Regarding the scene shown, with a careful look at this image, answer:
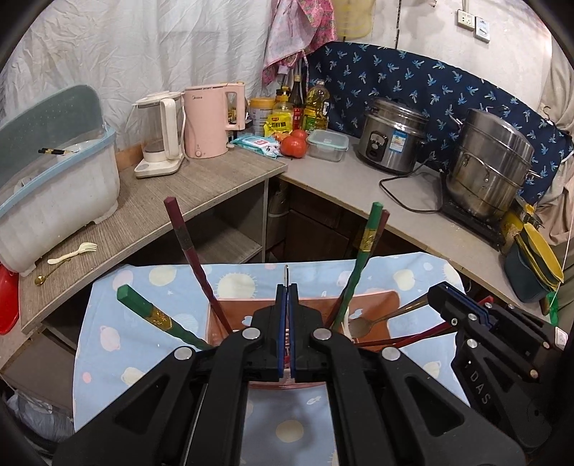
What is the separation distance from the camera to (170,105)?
1.401 feet

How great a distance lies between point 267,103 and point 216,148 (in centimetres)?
31.0

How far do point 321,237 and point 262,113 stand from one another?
540mm

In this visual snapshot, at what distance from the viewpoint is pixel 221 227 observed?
916 mm

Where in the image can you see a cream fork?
(74, 253)

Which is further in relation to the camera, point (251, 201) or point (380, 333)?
point (251, 201)

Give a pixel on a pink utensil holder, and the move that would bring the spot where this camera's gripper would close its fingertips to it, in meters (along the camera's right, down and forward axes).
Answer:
[373,305], offset (0.095, 0.044, 0.089)

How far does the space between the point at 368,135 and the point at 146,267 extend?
786 millimetres

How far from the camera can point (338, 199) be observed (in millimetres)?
570

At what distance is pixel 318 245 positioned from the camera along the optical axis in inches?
34.27

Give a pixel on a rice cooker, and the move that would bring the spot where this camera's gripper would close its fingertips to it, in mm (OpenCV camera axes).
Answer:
(391, 140), offset (362, -356, 526)

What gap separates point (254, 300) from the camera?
0.192m

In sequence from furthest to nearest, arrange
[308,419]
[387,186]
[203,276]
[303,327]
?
1. [387,186]
2. [308,419]
3. [203,276]
4. [303,327]

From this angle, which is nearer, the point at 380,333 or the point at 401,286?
the point at 380,333

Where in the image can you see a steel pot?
[492, 169]

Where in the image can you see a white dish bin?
[57,201]

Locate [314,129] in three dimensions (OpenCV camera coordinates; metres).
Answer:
(0.116, -0.442, 0.872)

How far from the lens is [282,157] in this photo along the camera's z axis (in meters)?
0.737

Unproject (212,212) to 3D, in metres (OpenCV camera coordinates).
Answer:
(-0.342, -0.095, 0.965)

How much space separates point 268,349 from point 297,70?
3.947 feet

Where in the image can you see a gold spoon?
[43, 278]

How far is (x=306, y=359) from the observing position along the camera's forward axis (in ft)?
0.227

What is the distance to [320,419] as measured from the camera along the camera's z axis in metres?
0.211
